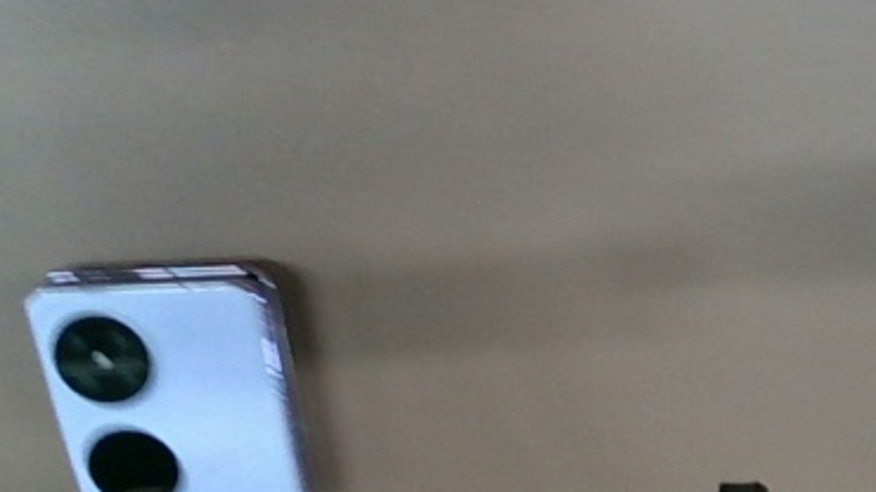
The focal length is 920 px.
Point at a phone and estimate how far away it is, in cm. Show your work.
Position in the image: (164, 355)
Endpoints: (56, 411), (293, 380)
Size in pixels = sqrt((293 - 56)**2 + (411 - 380)**2) = 239 px
Real size ~ 7.5 cm
Depth = focal length * real size / size in pixels = 920 * 7.5 / 239 = 28.9 cm
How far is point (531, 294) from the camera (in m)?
0.27
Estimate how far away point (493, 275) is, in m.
0.26
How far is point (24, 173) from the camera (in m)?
0.27
